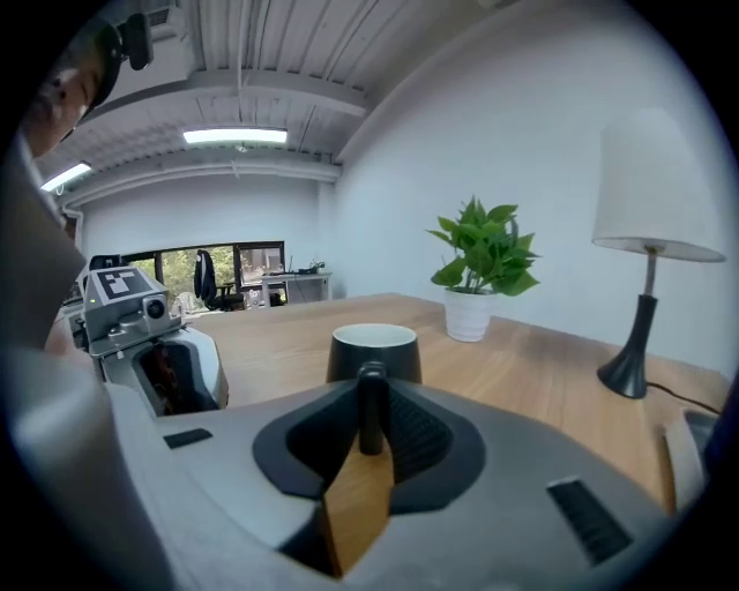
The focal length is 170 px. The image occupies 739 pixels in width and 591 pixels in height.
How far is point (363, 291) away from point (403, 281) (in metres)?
0.75

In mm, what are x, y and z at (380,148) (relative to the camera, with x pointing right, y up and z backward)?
(107, 1577, -1585)

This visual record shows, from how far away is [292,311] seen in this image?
1.762 feet

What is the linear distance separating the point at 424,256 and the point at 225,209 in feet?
10.48

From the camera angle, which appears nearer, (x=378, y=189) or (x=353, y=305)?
(x=353, y=305)

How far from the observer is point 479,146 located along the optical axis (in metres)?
0.76

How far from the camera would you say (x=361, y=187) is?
77.63 inches

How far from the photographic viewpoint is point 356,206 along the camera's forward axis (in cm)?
213.0

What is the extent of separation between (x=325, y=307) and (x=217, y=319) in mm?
350

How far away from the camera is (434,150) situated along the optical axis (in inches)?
41.02

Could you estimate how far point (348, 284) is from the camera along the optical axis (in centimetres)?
250.9

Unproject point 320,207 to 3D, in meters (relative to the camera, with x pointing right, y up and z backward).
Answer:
(-0.883, 1.507, -2.831)

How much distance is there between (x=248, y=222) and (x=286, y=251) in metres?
0.84

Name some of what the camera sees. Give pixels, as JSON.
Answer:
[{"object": "cup", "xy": [372, 351]}]

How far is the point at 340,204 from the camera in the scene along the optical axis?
2.59 m

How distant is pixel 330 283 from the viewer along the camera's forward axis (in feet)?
8.81

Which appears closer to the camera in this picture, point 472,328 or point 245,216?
point 472,328

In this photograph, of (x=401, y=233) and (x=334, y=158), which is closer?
(x=401, y=233)
